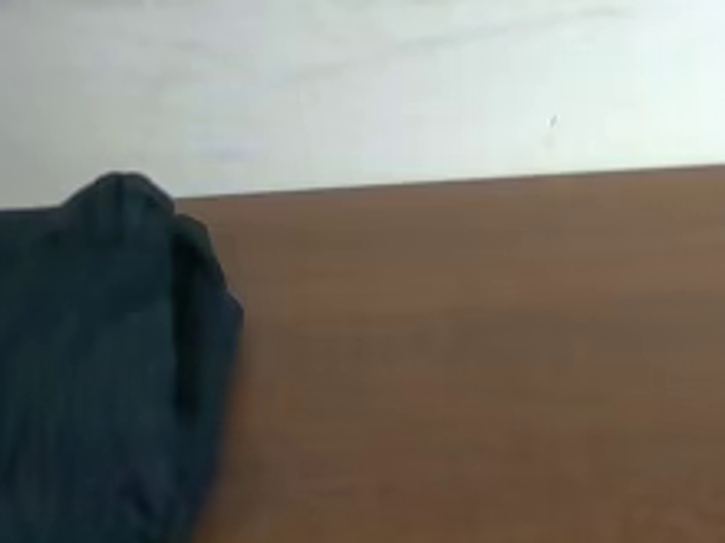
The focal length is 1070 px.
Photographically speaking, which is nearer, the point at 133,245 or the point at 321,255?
the point at 133,245

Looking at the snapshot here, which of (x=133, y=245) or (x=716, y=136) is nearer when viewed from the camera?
(x=133, y=245)

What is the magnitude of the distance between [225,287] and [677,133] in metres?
0.282

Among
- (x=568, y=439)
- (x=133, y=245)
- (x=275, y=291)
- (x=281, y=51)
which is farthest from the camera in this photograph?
(x=281, y=51)

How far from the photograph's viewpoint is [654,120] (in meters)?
0.617

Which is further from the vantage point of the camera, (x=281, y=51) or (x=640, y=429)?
(x=281, y=51)

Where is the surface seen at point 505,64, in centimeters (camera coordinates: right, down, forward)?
(8.0, -11.5, 59.9)

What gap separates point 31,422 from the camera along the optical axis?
0.367 m

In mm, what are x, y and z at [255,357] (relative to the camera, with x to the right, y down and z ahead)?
(-46, 38, 470)

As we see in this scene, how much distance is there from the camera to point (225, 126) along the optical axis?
0.608m

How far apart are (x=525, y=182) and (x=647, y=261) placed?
0.366ft

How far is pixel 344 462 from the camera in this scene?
1.308 feet

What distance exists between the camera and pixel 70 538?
0.333 meters

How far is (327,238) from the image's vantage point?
0.570 metres

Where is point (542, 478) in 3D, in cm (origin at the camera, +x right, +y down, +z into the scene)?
(6.5, 7.6, 38.3)

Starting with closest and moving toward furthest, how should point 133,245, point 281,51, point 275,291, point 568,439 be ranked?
point 568,439
point 133,245
point 275,291
point 281,51

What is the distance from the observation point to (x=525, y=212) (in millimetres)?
585

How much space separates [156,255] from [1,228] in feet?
0.257

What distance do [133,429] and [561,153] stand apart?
0.344 metres

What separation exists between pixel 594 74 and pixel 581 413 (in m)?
0.253

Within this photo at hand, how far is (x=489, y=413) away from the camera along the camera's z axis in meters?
0.421

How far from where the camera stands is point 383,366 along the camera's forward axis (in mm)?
455

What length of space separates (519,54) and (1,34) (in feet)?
0.909
